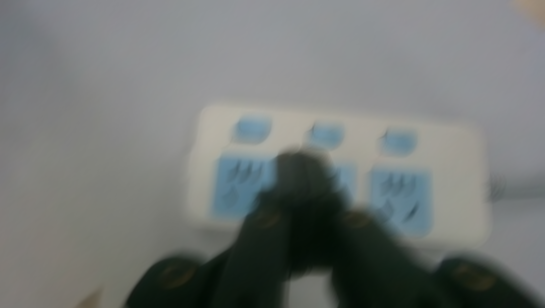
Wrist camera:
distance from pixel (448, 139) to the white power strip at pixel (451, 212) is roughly 4.2 centimetres
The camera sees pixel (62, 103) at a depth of 19.2 centimetres.
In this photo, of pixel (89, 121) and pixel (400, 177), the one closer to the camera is pixel (400, 177).
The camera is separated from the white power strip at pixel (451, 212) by 15.2 centimetres.
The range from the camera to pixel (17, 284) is 16.7 centimetres.
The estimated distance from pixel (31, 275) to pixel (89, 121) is 10.1 centimetres.
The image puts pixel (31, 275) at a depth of 16.8 centimetres.
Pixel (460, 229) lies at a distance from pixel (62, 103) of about 26.3 centimetres.
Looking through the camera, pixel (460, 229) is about 15.0 centimetres away.
